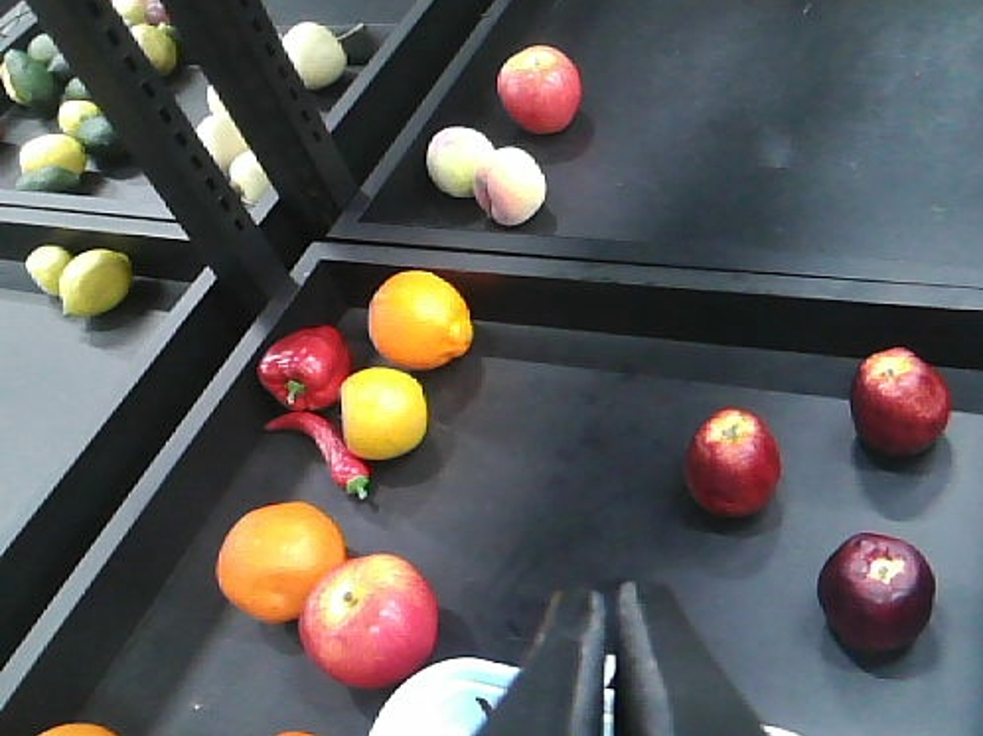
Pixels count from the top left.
> If the glossy red apple at (x=370, y=614) were moved to the other side of the dark red apple at (x=875, y=585), which way would it travel in the picture, left or right?
Options: left | right
right
> A card covers exactly one half of the image, right or left. Which half must it be if the dark red apple at (x=875, y=585) is hidden?
Options: right | left
right
